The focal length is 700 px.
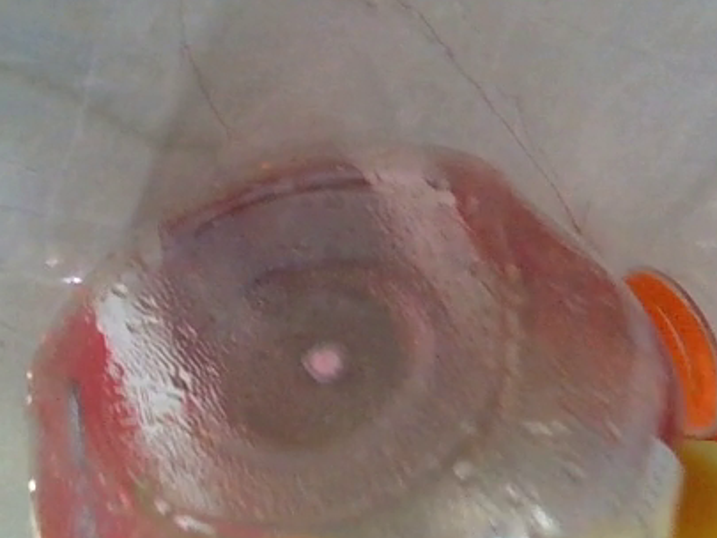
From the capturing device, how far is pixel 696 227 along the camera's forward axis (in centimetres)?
15.6

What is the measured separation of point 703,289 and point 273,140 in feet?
0.396

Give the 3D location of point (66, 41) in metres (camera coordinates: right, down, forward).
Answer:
(-0.035, -0.027, 0.079)

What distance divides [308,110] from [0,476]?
0.082 metres

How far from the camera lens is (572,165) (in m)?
0.129

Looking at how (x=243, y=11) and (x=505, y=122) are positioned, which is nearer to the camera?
(x=243, y=11)

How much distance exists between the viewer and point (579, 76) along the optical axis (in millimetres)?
116

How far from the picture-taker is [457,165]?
11.7 centimetres

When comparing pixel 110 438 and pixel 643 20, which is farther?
pixel 643 20

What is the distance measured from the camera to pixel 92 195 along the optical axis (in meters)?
0.093

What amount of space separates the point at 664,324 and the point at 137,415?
0.093m

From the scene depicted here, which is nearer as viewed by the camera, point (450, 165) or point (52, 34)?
point (52, 34)

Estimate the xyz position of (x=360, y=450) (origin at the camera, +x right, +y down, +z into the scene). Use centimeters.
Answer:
(0.0, 1.8, 7.1)

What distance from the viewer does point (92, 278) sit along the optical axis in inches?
3.97

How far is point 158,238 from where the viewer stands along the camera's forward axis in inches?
3.80

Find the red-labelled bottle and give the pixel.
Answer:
(340, 393)

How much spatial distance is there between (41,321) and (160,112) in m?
0.038

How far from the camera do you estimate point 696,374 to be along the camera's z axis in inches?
4.96
